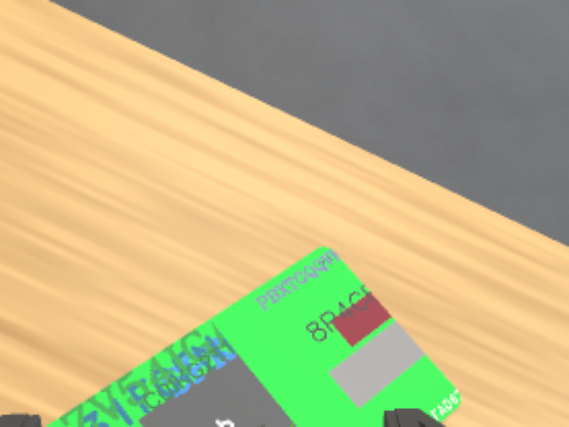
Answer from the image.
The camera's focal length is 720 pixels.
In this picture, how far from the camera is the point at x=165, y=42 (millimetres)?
Roughly 218 mm from the viewpoint.
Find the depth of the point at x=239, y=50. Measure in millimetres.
It's roughly 223 mm from the lens.
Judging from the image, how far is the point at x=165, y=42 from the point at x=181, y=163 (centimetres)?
Around 4.4 cm, point to point.
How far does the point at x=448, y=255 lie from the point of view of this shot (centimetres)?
It's 19.7 cm away.
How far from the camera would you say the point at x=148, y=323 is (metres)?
About 0.168 m from the camera.
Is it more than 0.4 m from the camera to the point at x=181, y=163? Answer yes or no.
no
